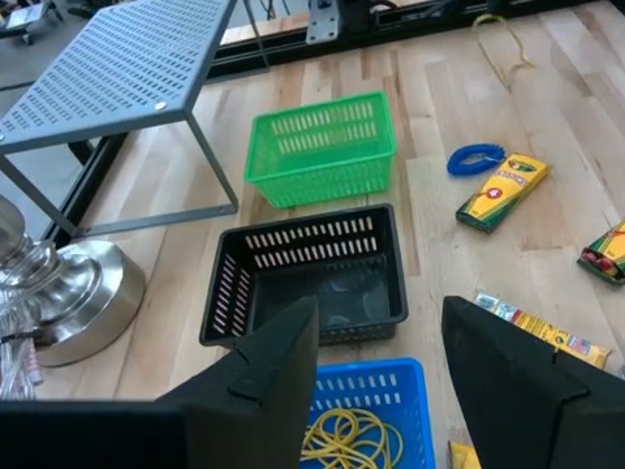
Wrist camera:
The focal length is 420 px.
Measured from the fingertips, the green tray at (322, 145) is 41.3 cm away.
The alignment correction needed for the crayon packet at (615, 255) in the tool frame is 19.8 cm right and 6.7 cm down.
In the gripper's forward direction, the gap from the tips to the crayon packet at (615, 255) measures 20.3 cm.
